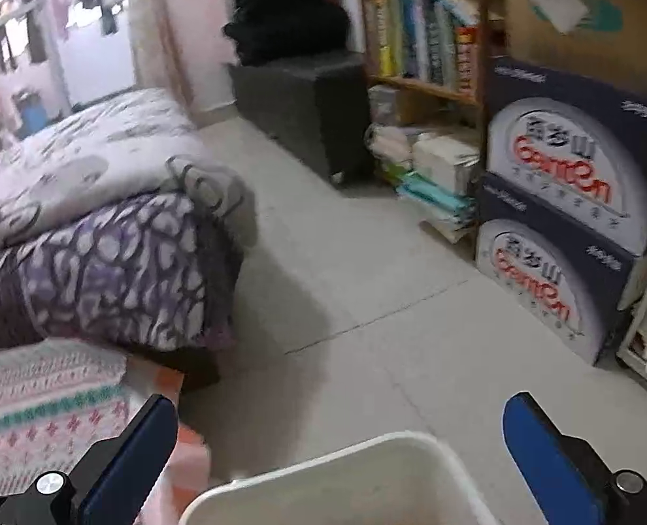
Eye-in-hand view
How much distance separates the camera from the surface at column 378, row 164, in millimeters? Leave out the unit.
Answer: 1238
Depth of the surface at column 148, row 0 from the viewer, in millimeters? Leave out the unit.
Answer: 1768
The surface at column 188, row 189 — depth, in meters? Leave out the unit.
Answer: 0.589
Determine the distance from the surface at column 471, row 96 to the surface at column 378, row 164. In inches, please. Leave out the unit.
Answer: 21.0
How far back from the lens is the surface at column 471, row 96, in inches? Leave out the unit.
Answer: 28.3
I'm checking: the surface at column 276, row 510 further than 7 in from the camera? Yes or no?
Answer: yes
